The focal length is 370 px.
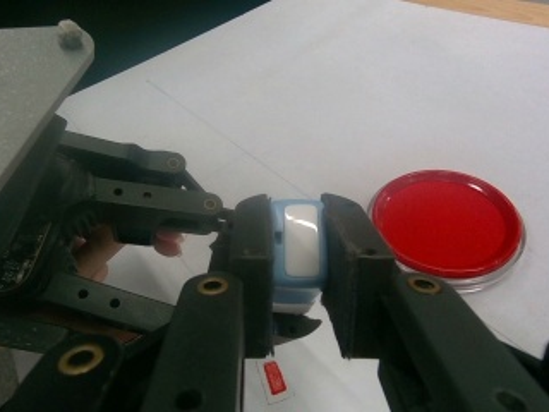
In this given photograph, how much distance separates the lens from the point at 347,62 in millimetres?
369

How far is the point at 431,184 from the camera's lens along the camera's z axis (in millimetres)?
228

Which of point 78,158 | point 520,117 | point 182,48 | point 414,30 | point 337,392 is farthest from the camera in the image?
point 182,48

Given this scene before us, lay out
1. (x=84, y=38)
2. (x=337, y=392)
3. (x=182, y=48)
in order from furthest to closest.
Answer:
(x=182, y=48)
(x=337, y=392)
(x=84, y=38)

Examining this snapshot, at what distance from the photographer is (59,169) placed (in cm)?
11.7

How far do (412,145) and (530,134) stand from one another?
0.078m

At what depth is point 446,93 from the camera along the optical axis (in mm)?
310

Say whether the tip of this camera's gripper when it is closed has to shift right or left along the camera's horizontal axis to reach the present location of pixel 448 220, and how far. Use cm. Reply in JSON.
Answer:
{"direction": "right", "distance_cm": 9.1}

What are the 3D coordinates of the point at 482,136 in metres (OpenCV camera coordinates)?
(0.148, -0.049, 0.269)

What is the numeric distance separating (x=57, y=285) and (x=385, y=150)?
23.0cm

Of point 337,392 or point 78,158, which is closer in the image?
point 78,158

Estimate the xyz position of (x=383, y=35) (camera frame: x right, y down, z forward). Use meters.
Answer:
(0.115, -0.181, 0.397)

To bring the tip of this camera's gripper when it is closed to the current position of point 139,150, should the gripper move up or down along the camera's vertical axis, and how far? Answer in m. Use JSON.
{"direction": "up", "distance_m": 0.027}

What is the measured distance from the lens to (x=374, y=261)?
0.219ft

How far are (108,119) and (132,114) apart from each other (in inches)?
1.00

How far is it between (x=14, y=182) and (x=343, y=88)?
0.974 feet

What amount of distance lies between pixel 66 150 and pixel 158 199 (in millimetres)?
35

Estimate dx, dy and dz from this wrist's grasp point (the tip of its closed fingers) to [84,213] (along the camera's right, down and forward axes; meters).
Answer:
(-0.070, -0.004, 0.013)

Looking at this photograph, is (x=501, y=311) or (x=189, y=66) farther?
(x=189, y=66)

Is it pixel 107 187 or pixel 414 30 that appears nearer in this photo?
pixel 107 187

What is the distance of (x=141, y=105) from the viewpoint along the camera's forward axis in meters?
0.377

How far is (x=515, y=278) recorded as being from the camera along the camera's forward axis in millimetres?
194

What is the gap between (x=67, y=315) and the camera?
4.32 inches

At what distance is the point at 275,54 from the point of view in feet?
1.333

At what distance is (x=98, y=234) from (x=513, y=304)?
198mm

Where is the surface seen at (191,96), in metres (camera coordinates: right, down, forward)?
(-0.084, -0.110, 0.373)

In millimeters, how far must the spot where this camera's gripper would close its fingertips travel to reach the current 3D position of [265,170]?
172
